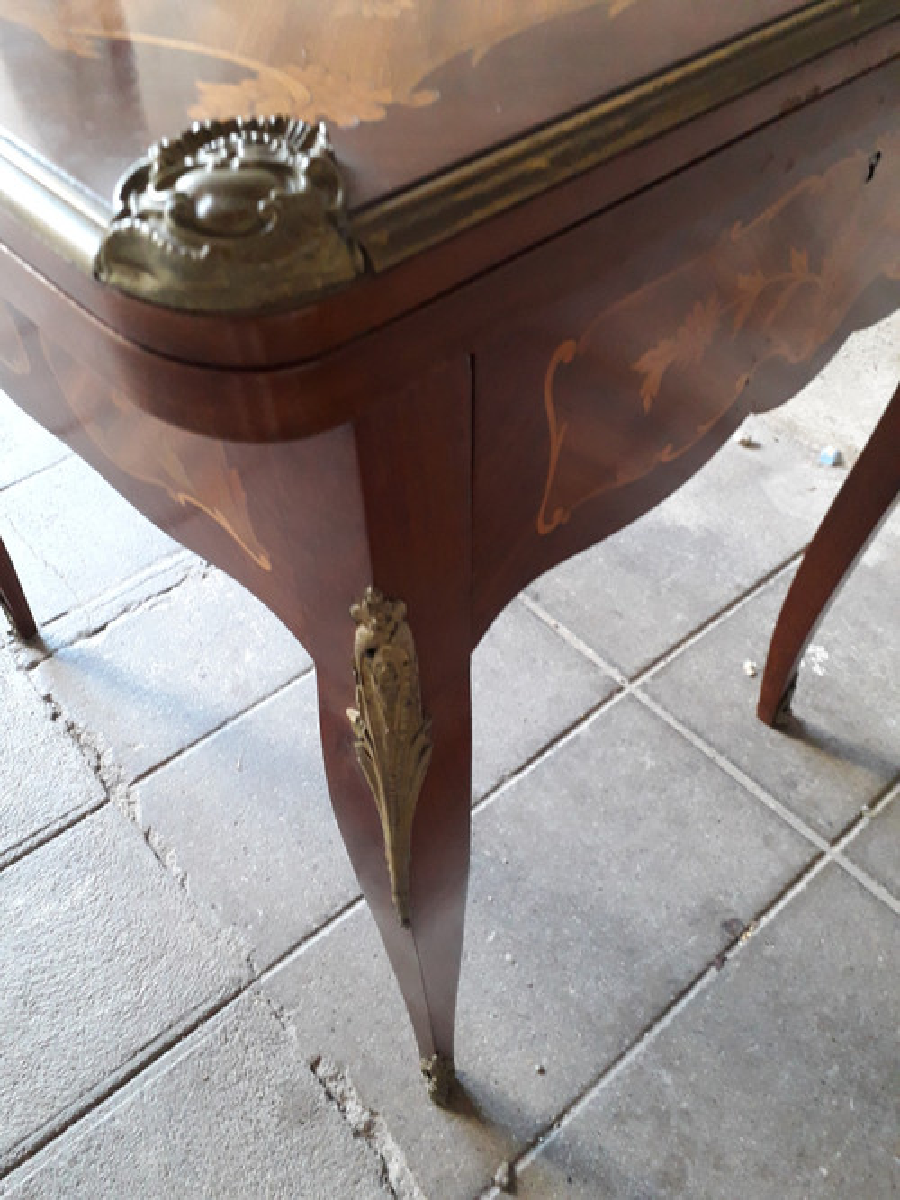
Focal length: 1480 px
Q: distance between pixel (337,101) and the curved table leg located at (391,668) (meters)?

0.429m

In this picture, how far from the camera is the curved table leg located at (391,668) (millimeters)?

1173mm

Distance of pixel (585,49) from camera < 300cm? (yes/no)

yes

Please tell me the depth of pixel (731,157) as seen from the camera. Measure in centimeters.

112.5cm

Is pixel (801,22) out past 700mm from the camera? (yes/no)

yes

